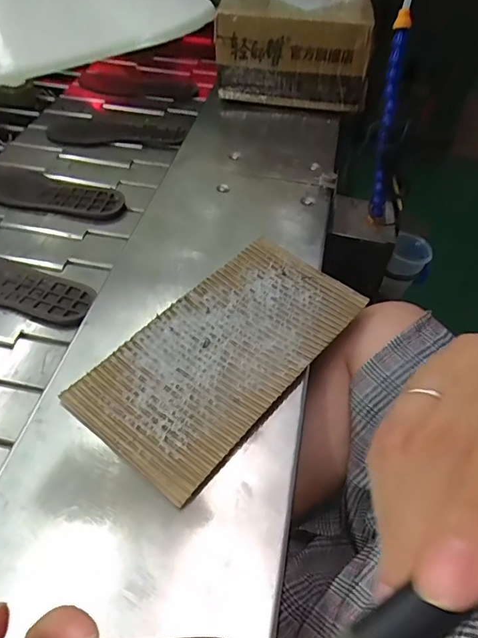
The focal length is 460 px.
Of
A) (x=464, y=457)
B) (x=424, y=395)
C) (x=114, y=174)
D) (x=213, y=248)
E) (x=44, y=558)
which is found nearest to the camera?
(x=464, y=457)

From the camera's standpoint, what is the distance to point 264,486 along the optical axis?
15.19 inches

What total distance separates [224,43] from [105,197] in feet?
1.05

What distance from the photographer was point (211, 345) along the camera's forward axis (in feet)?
1.58

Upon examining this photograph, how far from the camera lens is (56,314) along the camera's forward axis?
1.826 ft

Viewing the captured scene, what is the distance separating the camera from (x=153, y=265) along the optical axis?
22.42 inches

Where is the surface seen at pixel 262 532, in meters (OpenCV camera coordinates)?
(0.018, 0.169, 0.362)

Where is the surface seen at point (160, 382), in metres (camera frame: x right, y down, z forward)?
(-0.076, 0.062, 0.448)

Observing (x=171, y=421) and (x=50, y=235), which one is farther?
(x=50, y=235)

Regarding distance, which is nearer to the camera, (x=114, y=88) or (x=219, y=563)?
(x=219, y=563)

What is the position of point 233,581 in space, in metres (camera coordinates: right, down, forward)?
(-0.004, 0.197, 0.341)

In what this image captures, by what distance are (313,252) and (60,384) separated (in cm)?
35.1

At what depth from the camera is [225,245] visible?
0.61 m

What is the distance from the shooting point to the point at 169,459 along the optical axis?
0.39m

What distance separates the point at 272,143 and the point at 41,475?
0.66m

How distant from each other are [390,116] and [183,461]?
503 mm

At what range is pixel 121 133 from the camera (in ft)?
2.74

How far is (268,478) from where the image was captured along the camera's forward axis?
390mm

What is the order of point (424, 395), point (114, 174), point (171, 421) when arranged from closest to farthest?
point (424, 395) < point (171, 421) < point (114, 174)

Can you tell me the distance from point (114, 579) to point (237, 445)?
5.45 inches

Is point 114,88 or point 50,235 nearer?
point 50,235

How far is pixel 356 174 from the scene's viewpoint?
51.09 inches

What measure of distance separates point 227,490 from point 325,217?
0.41 m
